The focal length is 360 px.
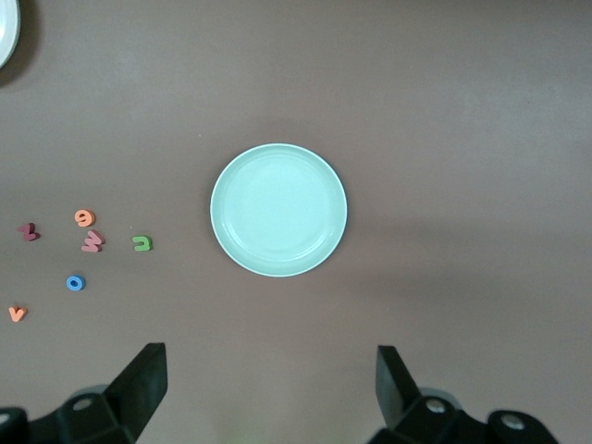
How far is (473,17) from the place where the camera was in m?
0.489

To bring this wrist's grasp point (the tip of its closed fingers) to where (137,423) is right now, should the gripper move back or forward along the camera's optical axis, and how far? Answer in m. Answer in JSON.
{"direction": "back", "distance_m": 0.041}

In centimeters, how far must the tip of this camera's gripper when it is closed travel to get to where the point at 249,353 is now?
47.4

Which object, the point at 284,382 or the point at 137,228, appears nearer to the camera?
the point at 137,228

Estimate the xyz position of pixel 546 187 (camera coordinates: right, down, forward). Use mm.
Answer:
(379, -55, 543)

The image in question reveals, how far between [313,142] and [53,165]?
0.388 meters

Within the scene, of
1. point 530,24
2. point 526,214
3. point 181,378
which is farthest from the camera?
point 181,378

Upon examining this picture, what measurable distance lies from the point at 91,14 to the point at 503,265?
712mm

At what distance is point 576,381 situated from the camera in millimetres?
619

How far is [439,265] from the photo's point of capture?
1.868ft

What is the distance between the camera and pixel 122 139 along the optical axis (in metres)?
0.521

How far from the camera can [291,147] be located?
1.653 feet

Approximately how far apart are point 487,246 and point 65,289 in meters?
0.681

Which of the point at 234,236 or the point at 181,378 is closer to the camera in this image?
the point at 234,236

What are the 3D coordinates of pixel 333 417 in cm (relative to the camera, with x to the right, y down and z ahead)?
(6.3, 34.6, 63.4)

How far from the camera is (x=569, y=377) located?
61.8 cm

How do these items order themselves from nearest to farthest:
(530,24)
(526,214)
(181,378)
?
1. (530,24)
2. (526,214)
3. (181,378)

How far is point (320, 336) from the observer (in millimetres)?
597

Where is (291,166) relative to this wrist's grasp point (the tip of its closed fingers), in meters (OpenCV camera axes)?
(0.001, -0.142, 0.361)

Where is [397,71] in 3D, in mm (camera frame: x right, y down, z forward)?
(140, -215, 503)

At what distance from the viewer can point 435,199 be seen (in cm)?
54.6

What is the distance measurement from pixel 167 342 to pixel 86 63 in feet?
1.456

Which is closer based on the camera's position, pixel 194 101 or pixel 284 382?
pixel 194 101

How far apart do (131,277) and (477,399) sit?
2.061ft

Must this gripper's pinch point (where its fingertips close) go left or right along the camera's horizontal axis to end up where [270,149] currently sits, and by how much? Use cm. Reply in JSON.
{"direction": "left", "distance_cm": 2.9}

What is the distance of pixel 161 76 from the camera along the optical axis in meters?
0.502

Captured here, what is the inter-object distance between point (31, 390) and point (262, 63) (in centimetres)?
67.0
